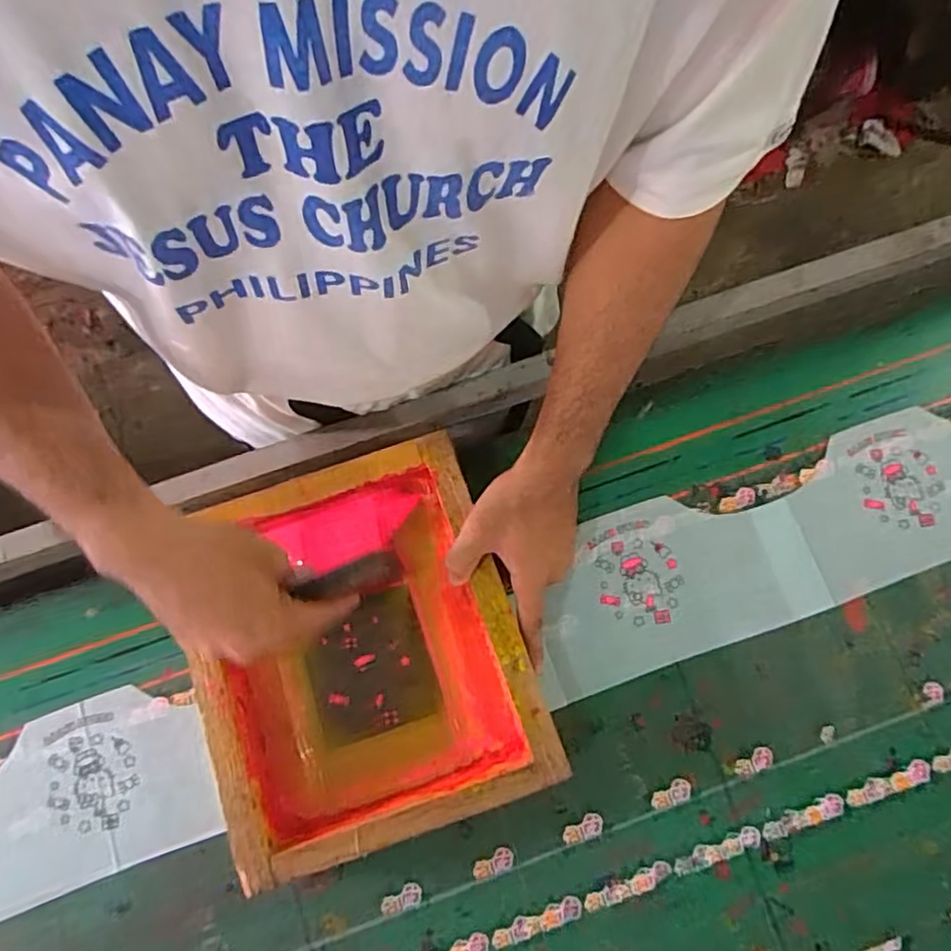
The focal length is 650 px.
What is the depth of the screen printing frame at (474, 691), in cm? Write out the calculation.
Endpoints: (283, 481), (412, 839)
Physical size ≈ 31.0 cm
Size in pixels = √((412 − 283)² + (839 − 481)²) = 381 px
Distance = focal length × physical size / size in pixels = 650 × 31.0 / 381 = 52.9 cm
